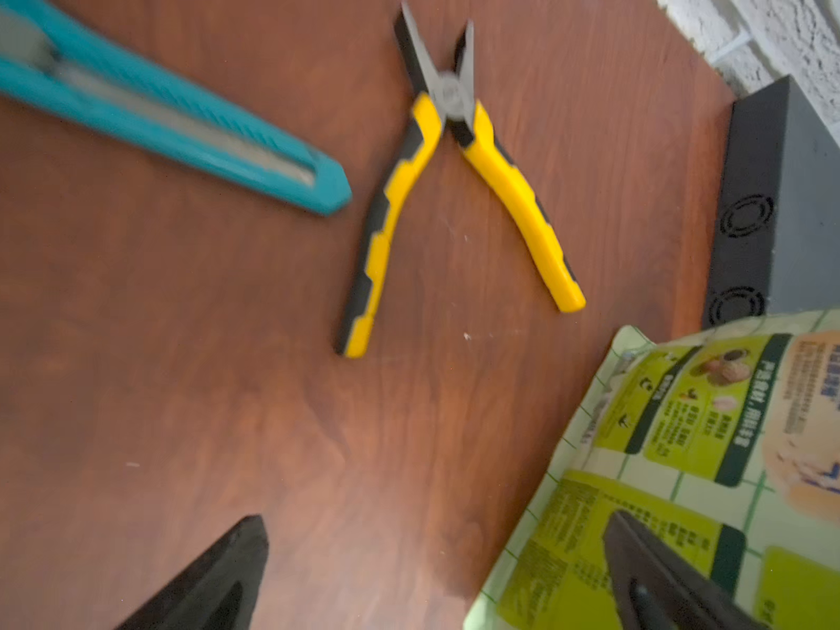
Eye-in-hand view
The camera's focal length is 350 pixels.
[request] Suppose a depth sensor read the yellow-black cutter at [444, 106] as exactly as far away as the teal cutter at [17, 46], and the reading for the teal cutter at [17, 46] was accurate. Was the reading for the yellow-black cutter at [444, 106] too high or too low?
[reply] too low
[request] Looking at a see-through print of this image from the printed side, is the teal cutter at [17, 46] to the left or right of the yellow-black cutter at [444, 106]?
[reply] left
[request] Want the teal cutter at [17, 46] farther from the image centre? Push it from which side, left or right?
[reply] right
